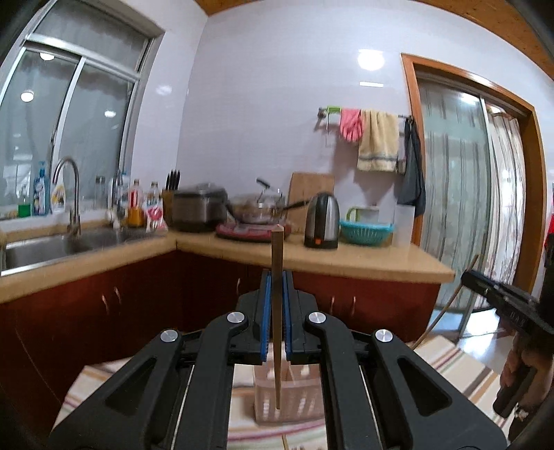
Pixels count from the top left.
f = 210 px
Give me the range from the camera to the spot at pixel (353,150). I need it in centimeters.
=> It's about 116.3 cm away.
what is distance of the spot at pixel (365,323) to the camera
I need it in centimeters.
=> The depth is 67.4 cm.
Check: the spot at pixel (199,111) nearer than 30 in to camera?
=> no
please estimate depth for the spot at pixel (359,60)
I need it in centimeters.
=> Estimated at 106.3 cm.
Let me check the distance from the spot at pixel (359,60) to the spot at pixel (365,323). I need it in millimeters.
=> Best guess: 1556 mm.
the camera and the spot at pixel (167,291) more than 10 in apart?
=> yes
